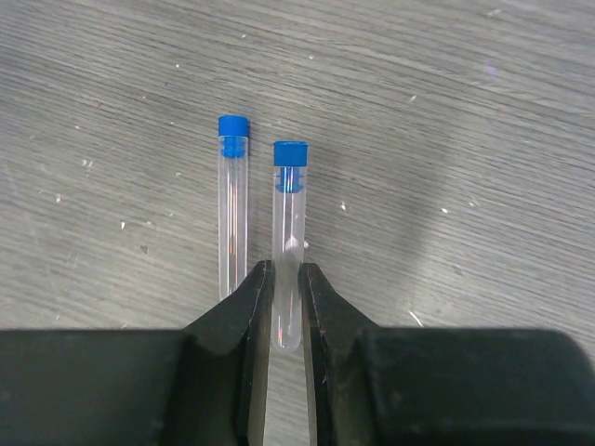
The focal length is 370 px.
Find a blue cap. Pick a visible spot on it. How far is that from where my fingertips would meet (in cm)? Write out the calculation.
Where the fingertips would meet: at (287, 271), depth ≈ 14.9 cm
Blue cap: at (290, 153), depth ≈ 13.3 cm
Forward = object depth − fingertip depth = 13.3 − 14.9 = -1.6 cm
Right of the fingertips ≈ 0.1 cm
Down from the fingertips ≈ -4.5 cm
Straight-line distance = √(forward² + right² + down²) = √((-1.6)² + 0.1² + (-4.5)²) = 4.8 cm
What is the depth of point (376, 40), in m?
0.16
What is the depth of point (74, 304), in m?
0.18
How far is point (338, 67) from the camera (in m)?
0.16
